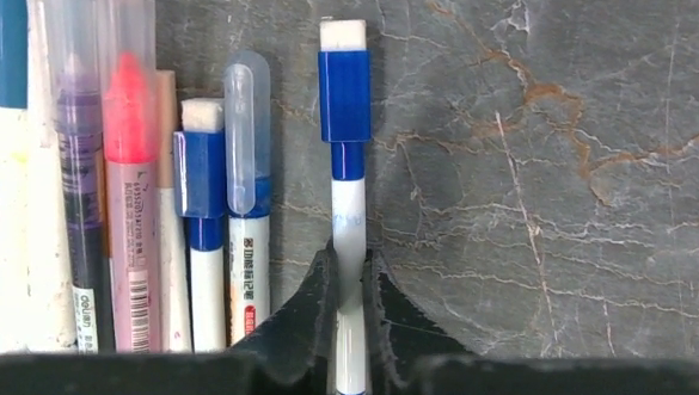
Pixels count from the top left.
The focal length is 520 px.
The blue-capped pen at <345, 201> and point <638, 338> are 10 cm apart.
In camera coordinates, point <638, 338> has a depth of 16 cm.
The camera sees the blue-capped pen at <345, 201> at a depth of 14 cm.
In this image, the depth of point <106, 137> is roughly 13 cm.
The distance between the camera and point <117, 56> comes out to 12 cm.
Straight-line distance, point <117, 56> to point <513, 48>: 10 cm.
